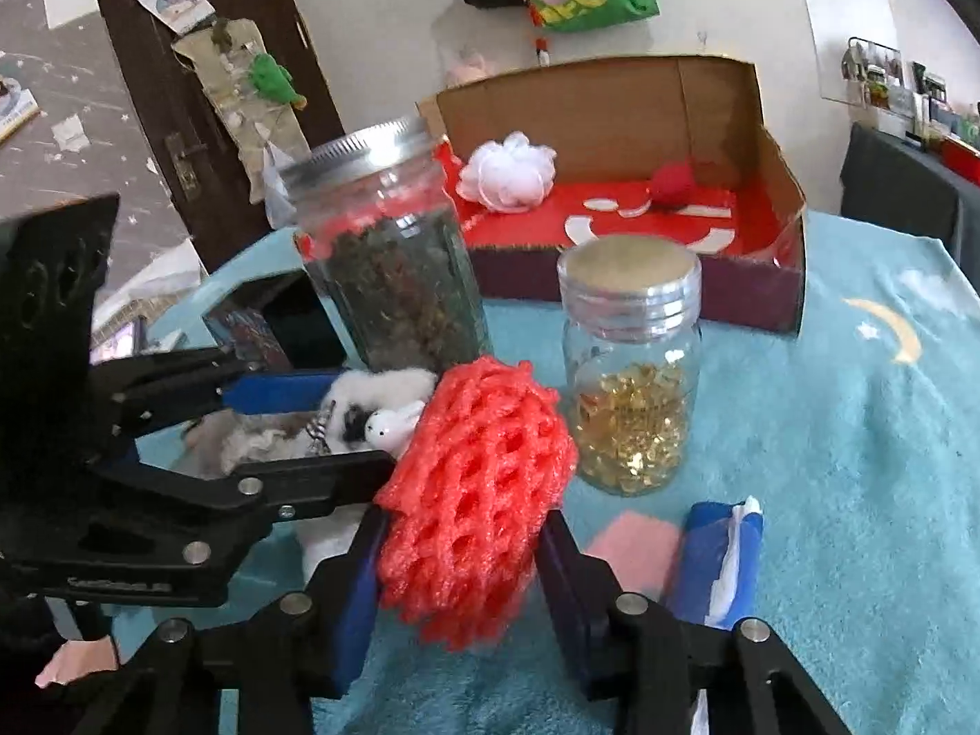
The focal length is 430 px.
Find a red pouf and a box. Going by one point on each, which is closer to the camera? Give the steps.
Red pouf: at (477, 483), depth ≈ 10.3 cm
Box: at (615, 117), depth ≈ 33.1 cm
Compare the depths: 10.3 < 33.1
Answer: red pouf
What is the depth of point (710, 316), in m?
0.19
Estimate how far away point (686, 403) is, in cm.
12.0
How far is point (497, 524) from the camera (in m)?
0.10
